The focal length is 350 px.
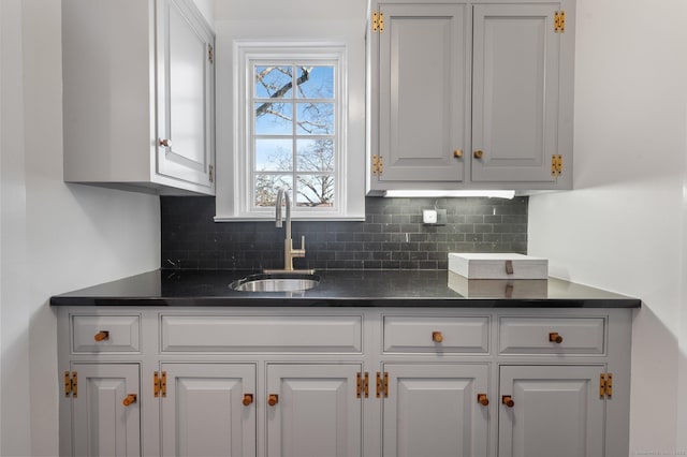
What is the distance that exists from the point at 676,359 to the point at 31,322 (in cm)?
226

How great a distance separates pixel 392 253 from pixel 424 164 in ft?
2.05

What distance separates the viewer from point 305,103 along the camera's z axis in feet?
7.01

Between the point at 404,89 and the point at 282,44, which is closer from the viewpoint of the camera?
the point at 404,89

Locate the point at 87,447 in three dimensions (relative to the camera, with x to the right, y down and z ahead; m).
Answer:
(-0.99, 0.85, 1.33)

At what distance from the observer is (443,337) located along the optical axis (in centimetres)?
134

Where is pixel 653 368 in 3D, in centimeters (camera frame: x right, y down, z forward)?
(112, 51, 126)

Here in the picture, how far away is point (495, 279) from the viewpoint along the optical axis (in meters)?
1.69

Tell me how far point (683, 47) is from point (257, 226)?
1.99m

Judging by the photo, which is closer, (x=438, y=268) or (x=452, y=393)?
(x=452, y=393)

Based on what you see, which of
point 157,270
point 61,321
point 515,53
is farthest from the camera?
point 157,270

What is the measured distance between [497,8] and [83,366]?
2.34 m

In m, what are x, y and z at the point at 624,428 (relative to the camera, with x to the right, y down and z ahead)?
(1.09, 0.78, 1.34)

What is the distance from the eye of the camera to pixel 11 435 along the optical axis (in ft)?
3.96

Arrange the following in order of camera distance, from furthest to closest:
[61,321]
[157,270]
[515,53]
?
[157,270] > [515,53] > [61,321]

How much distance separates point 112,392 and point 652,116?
2261 mm

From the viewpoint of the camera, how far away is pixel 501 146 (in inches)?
65.1

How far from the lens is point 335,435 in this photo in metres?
1.35

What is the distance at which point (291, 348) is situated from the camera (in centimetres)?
134

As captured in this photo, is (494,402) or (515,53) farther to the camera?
(515,53)

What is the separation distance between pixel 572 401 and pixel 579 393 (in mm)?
42

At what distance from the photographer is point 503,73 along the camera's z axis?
1634 mm

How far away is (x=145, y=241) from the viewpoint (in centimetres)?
190
